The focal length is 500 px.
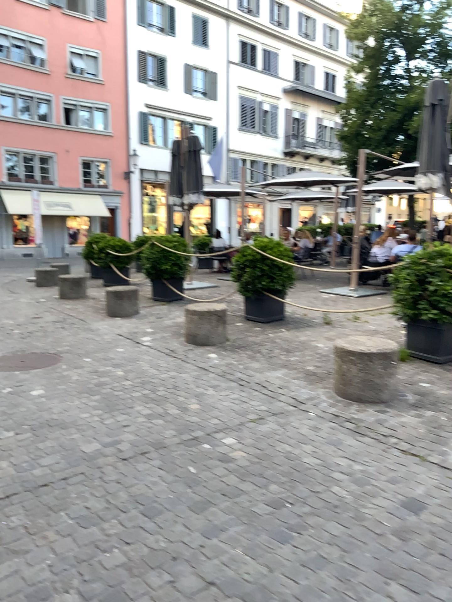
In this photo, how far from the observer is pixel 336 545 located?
6.84ft

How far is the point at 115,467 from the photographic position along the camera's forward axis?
9.02 ft

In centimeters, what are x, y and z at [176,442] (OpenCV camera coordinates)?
(-30, 91, 310)

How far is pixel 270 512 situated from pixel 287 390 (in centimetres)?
188

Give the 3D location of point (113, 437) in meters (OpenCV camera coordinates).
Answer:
(-0.70, 0.89, 3.14)

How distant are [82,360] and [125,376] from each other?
2.43 ft

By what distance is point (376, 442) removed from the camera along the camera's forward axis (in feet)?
10.3

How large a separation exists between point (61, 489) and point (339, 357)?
2244mm

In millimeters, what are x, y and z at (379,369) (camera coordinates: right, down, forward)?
(1173, 571, 3838)

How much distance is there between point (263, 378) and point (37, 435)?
6.68ft

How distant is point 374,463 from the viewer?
285 cm

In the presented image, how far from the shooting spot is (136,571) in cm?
192

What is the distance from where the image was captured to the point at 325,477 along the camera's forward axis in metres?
2.68

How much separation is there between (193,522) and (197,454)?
70cm

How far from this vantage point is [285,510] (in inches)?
92.4

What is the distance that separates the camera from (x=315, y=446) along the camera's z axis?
3070 millimetres

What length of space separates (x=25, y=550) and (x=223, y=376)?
265cm

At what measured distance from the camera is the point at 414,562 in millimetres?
1992
